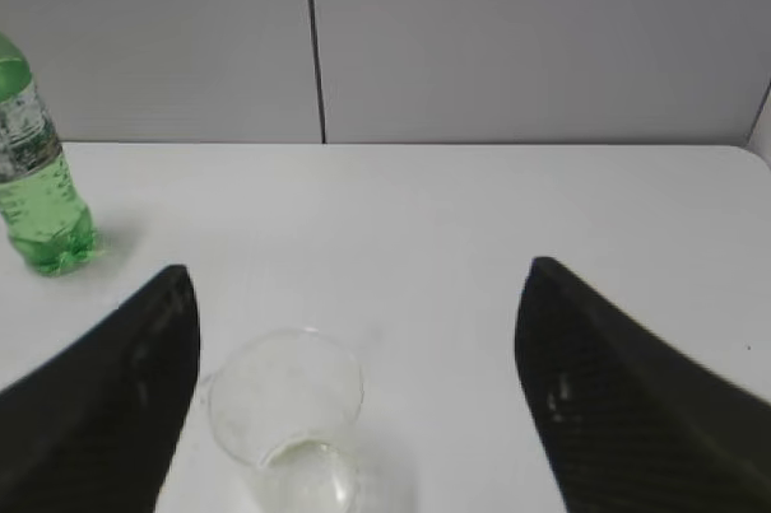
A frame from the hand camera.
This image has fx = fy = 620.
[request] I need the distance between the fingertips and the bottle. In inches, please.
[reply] 15 inches
